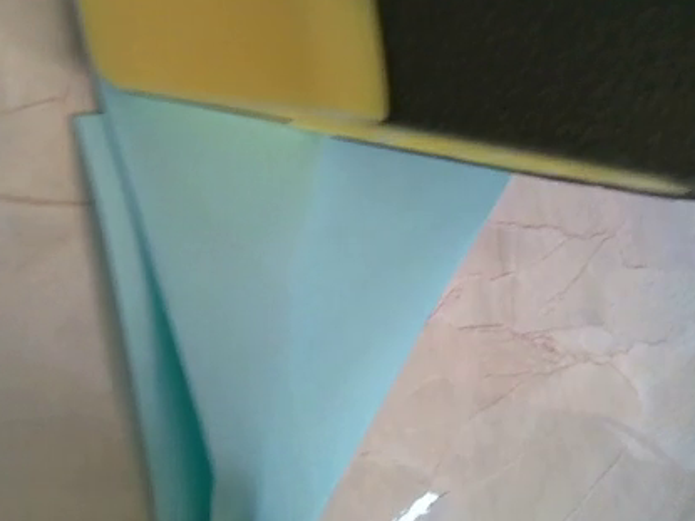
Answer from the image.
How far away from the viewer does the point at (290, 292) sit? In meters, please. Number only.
0.10
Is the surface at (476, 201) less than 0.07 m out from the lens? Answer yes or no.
no
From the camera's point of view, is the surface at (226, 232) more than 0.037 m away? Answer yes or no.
yes
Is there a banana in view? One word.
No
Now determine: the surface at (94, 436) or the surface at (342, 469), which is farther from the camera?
surface at (342, 469)
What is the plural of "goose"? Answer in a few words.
The plural is "geese"
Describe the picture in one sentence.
A blurry close-up shows folded light blue paper on a pinkish marbled surface, with a yellow and black object across the top.
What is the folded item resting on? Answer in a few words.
A pinkish marbled surface
